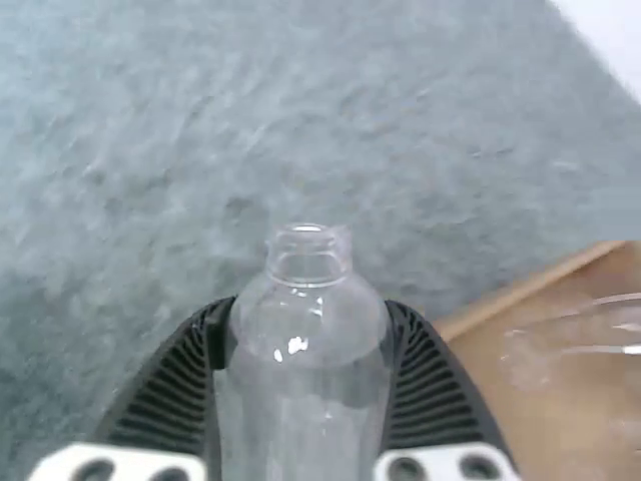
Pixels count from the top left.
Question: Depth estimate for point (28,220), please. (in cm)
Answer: It's 23.3 centimetres away.

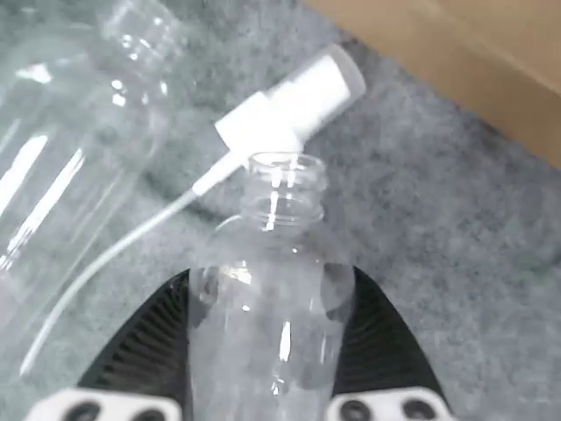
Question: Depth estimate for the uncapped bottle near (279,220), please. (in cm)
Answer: It's 10.9 centimetres away.

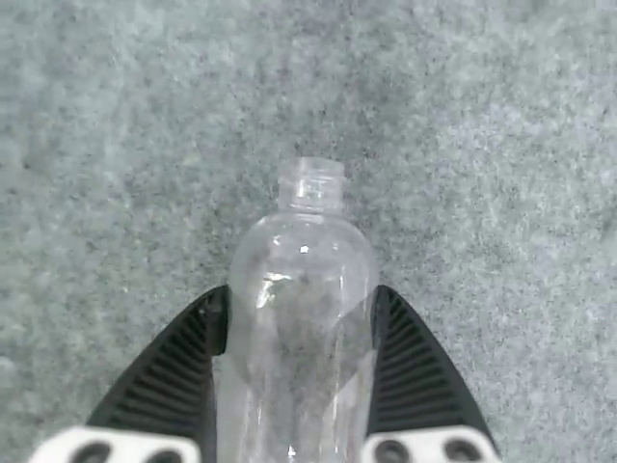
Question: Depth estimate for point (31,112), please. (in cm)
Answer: It's 12.2 centimetres away.

